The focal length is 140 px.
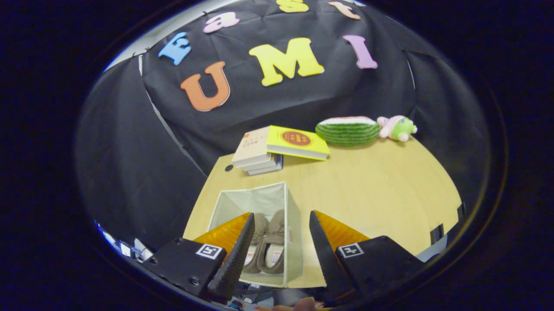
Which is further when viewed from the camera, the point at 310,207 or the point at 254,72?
the point at 254,72

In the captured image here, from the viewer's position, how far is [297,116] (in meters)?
0.819

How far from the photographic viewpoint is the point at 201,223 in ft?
1.636

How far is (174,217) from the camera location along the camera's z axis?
722 mm

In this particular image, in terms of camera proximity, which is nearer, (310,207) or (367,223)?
(367,223)

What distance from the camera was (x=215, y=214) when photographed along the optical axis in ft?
1.005

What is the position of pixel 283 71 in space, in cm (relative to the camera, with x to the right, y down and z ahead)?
(0.8, -57.7, 64.1)

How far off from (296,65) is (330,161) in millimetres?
631

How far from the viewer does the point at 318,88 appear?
70.6 cm

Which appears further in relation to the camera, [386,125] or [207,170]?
[207,170]

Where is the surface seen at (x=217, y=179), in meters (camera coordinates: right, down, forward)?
(-0.358, 0.119, 0.718)

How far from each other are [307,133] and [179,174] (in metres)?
0.953

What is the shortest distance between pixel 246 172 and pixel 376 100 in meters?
0.984

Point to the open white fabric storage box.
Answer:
[294, 225]

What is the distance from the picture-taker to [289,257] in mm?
194

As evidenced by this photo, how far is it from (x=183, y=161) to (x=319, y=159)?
99.2cm

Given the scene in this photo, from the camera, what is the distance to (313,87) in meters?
0.702

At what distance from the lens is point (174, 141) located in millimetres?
856
